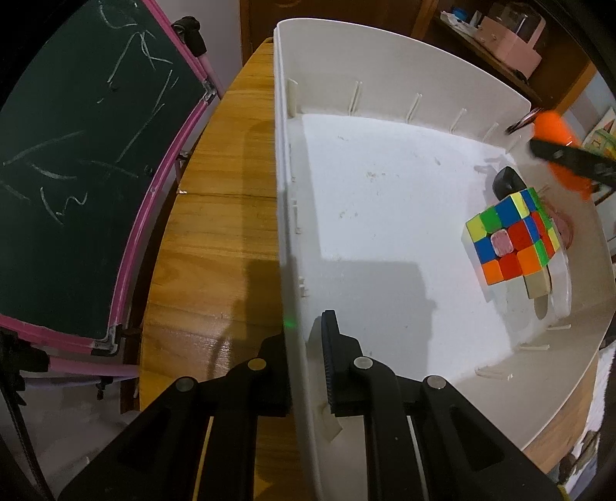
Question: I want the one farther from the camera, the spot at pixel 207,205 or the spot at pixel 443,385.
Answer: The spot at pixel 207,205

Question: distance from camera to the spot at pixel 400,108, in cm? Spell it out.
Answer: Seventeen centimetres

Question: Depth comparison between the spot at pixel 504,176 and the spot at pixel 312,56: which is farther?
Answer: The spot at pixel 504,176

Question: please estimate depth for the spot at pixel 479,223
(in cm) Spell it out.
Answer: Fourteen centimetres

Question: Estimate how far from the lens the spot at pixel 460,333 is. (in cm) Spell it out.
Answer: Thirteen centimetres

